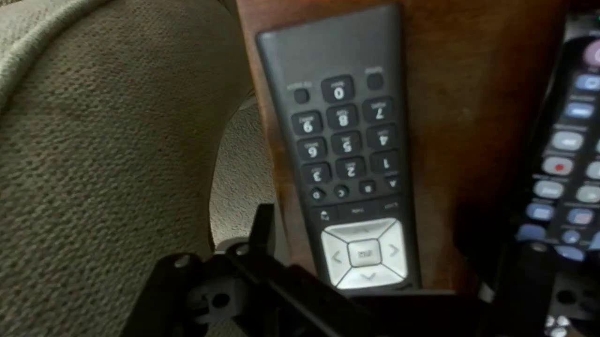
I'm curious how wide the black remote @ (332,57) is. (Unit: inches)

1.8 inches

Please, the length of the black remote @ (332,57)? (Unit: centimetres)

11.1 centimetres

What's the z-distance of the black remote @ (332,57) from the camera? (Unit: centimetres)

11.7 centimetres

